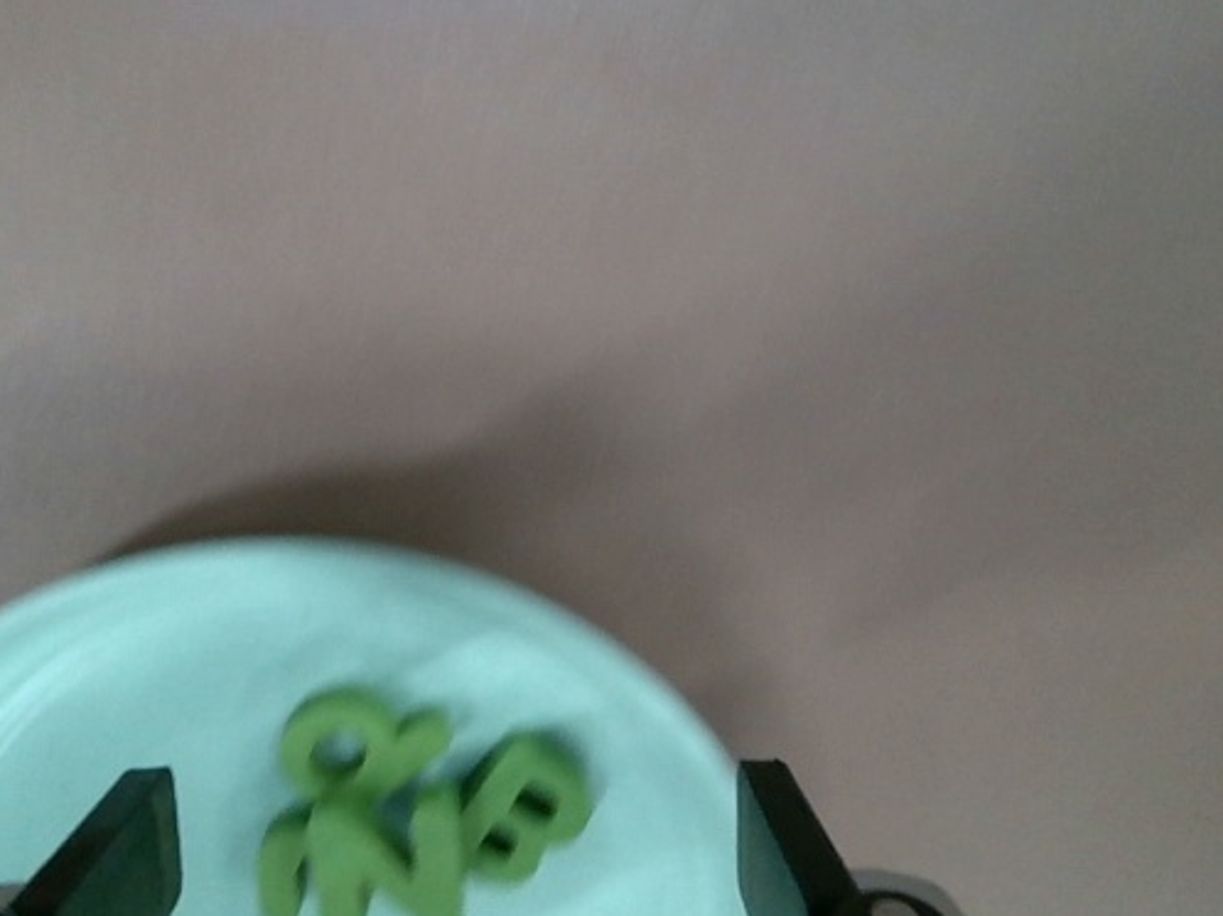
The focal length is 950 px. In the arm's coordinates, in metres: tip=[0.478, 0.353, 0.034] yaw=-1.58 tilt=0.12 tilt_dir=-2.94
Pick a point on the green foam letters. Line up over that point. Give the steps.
Green foam letters: pixel (423, 823)
Going straight down, the gripper lands at: (464, 687)
Error right in the image ≈ -0.009 m
Error up in the image ≈ -0.025 m
Image right, in the arm's axes = (cos(yaw), sin(yaw)) = (cos(-1.58), sin(-1.58)) = (-0.009, -1.000)
Image up, in the arm's axes = (-sin(yaw), cos(yaw)) = (1.000, -0.009)
Move = error right × image right + error up × image up = -0.009 × (-0.009, -1.000) + (-0.025) × (1.000, -0.009) = (-0.025, 0.009) m
Goal = tip + move = (0.478, 0.353) + (-0.025, 0.009) = (0.453, 0.362) m
Distance to move = √((-0.025)² + 0.009²) = 0.027 m
Lined up before moving (within 0.02 m)? 0.027 ≥ 0.02, so no
